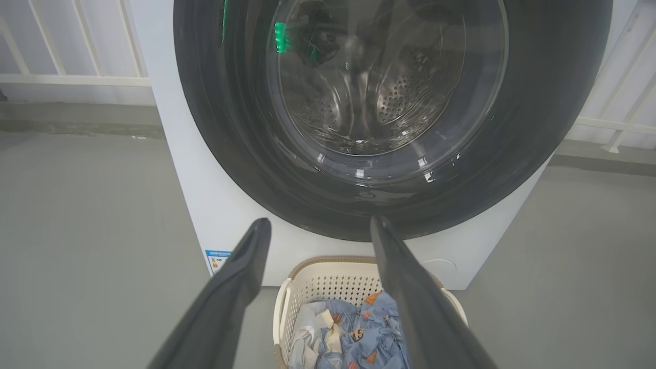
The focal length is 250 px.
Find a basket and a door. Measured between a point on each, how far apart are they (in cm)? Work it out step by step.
Basket: pixel (328, 282), depth ≈ 51.0 cm
Door: pixel (230, 128), depth ≈ 32.6 cm
Offset across the image ≈ 30.1 cm
Depth offset = 51.0 - 32.6 = 18.4 cm
Total distance = sqrt(offset across the image^2 + depth offset^2) = sqrt(30.1^2 + 18.4^2) = 35.3 cm
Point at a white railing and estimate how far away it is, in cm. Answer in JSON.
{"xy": [77, 79], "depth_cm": 100.9}
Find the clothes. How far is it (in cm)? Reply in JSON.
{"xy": [369, 328], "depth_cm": 44.1}
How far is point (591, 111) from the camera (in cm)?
113.3
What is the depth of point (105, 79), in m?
1.02
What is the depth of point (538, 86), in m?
0.28
